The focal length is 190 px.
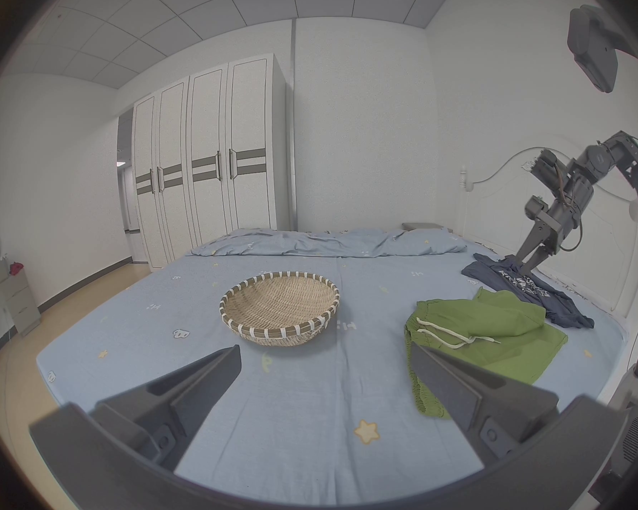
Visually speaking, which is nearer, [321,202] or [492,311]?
[492,311]

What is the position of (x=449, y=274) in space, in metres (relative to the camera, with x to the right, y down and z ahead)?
(0.534, 0.081, 0.661)

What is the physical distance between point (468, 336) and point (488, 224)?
116.9cm

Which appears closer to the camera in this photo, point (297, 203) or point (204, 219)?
point (204, 219)

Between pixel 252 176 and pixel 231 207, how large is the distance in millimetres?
301

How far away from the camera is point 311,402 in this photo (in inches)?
9.59

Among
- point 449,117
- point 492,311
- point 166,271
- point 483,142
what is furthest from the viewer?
point 449,117

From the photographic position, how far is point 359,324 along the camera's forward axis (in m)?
0.42

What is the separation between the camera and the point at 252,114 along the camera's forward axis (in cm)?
117.8

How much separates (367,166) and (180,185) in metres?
1.78

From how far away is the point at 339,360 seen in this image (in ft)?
1.07

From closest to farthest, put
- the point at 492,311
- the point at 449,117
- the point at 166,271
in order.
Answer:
1. the point at 492,311
2. the point at 166,271
3. the point at 449,117

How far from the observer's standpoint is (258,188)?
4.477 ft

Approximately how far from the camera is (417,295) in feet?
1.76

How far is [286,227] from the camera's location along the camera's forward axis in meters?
1.75

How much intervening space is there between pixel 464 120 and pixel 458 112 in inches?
5.68

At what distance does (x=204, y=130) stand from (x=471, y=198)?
2.20 m

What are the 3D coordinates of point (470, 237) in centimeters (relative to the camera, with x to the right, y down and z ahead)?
(118.3, -14.0, 119.6)

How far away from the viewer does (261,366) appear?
313 millimetres

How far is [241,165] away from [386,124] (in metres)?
1.47

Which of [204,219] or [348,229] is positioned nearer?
[204,219]

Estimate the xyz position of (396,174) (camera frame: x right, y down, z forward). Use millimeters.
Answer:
(798, -837, 1750)

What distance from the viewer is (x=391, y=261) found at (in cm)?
82.2
